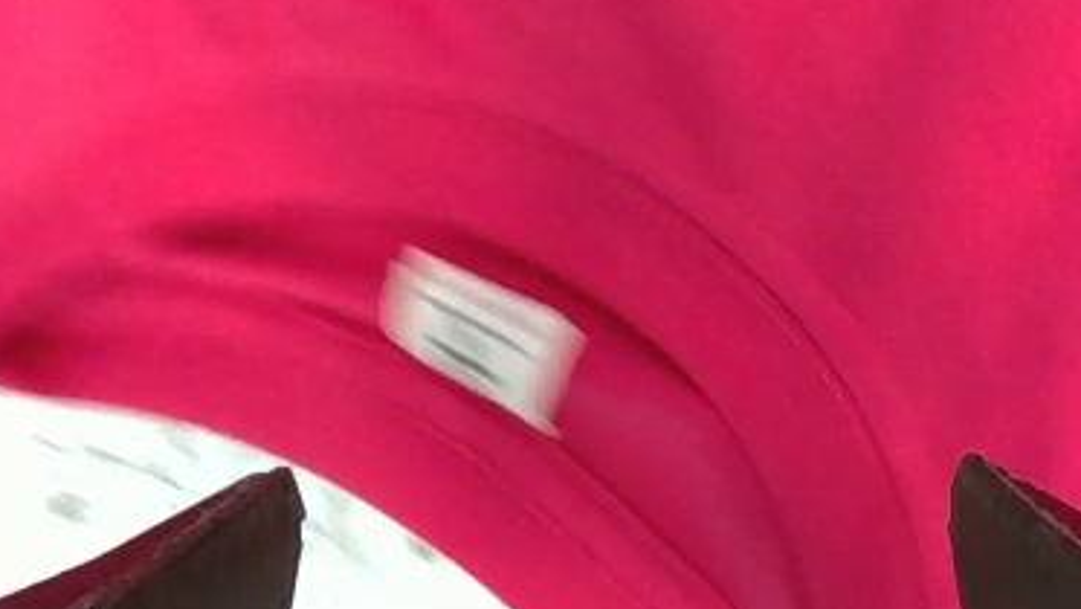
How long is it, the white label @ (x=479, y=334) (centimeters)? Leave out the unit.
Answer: 3.5
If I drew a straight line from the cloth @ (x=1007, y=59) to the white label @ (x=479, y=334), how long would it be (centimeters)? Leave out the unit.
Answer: 9.0
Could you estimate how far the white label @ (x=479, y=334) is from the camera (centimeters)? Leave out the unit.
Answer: 18.6
